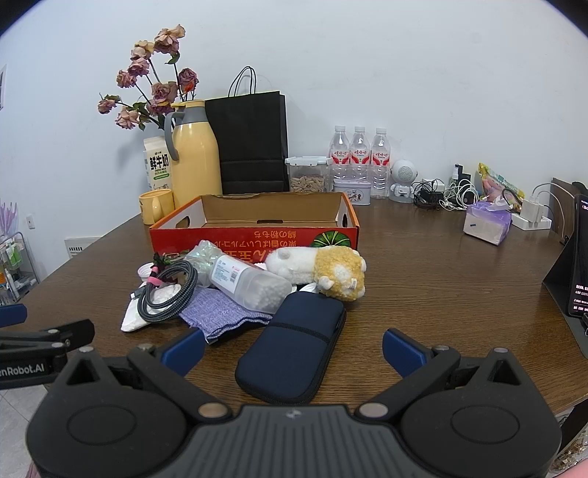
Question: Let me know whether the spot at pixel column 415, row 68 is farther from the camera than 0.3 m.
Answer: yes

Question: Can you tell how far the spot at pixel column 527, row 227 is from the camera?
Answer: 57.6 cm

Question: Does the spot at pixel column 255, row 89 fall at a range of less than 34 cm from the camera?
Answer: no

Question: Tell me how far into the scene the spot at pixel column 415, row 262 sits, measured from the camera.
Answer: 42.5 cm

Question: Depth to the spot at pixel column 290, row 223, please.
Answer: 59.6 cm

